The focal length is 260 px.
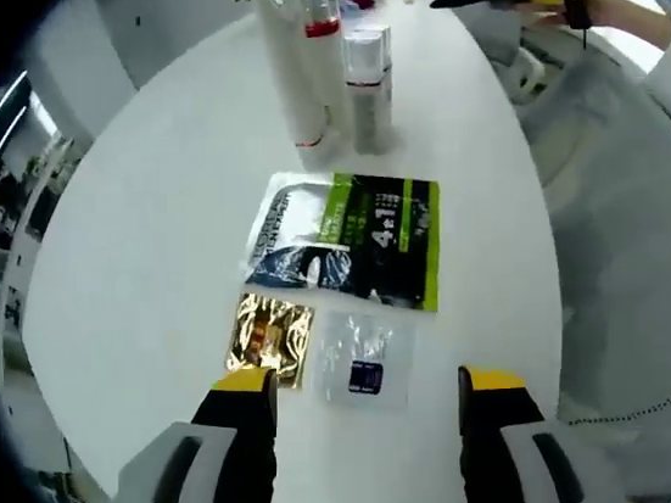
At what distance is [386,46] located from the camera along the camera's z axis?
0.534ft

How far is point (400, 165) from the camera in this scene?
0.768 feet

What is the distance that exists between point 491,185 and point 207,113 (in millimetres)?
429

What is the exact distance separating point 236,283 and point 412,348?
0.15 m

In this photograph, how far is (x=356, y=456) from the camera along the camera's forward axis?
0.14 m

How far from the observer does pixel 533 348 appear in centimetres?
14.3

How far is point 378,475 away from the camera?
0.413ft

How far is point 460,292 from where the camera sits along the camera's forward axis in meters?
0.17

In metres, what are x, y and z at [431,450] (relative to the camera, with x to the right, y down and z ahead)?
(0.062, 0.136, 0.129)

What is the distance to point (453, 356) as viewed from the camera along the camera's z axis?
0.16 meters

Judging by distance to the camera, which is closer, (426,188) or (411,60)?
(426,188)

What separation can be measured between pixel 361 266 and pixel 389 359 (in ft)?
0.23

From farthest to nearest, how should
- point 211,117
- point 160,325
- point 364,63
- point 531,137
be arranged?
point 211,117 > point 531,137 > point 160,325 > point 364,63

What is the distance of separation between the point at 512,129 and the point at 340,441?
1.228ft

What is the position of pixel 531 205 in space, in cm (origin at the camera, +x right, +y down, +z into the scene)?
(18.8, -4.7, 19.5)

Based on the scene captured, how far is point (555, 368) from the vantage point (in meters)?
0.13

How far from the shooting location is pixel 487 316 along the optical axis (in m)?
0.16

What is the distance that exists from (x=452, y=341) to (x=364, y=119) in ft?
0.63

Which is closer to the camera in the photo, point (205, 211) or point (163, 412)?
point (163, 412)

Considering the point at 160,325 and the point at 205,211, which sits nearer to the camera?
the point at 160,325

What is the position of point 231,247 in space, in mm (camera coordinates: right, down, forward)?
(-94, -4, 222)

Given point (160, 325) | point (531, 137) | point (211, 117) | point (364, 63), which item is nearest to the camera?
point (364, 63)

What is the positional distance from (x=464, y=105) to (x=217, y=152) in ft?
1.07
